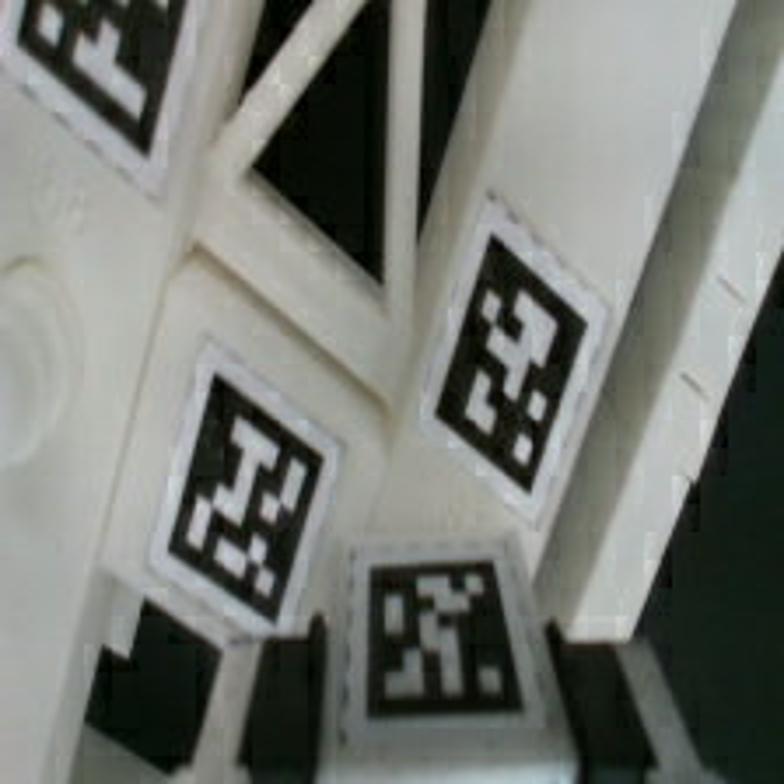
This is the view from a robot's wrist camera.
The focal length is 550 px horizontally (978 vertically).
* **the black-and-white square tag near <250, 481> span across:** 1.0 in
